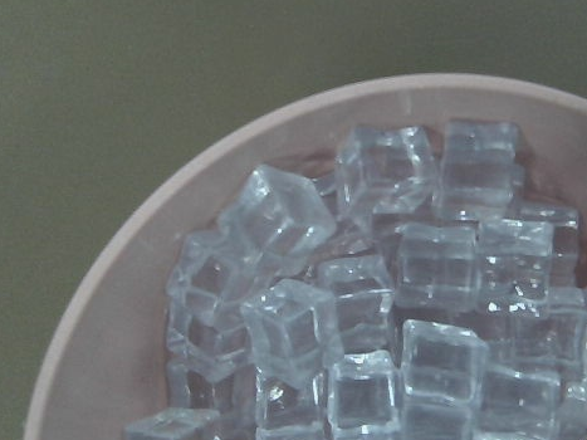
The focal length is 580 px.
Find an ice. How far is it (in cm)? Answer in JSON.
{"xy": [362, 399], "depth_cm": 17.3}
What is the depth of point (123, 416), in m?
0.17
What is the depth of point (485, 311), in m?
0.18
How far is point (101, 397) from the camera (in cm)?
15.5
